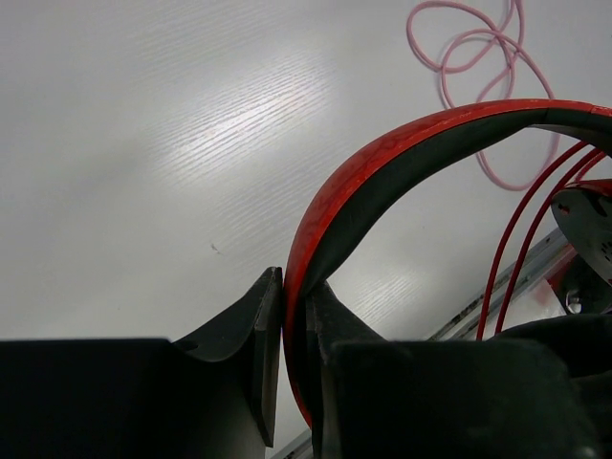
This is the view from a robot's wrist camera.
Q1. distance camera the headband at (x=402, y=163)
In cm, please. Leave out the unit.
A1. 10.9

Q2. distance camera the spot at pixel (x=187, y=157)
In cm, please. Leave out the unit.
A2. 33.2

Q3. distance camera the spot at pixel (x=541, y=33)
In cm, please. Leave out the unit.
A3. 45.6

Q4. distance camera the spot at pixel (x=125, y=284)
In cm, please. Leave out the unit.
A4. 31.2

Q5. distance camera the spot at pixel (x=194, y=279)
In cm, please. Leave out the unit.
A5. 32.7

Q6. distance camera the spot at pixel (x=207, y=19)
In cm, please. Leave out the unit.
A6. 34.5

